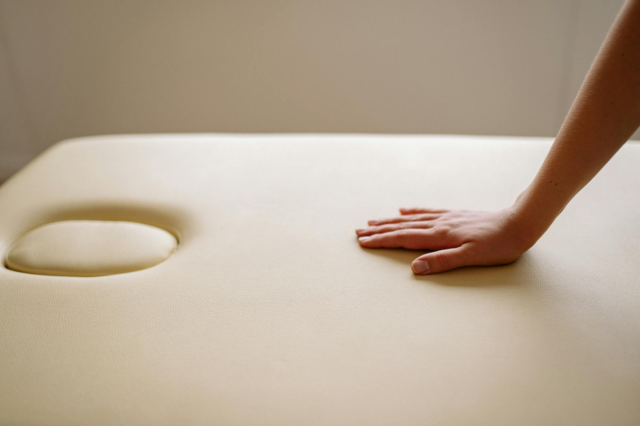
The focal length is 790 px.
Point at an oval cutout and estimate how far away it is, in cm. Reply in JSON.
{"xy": [90, 248], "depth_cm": 85.5}
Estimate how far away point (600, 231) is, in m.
0.841
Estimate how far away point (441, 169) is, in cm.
99.6
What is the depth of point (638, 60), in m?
0.718
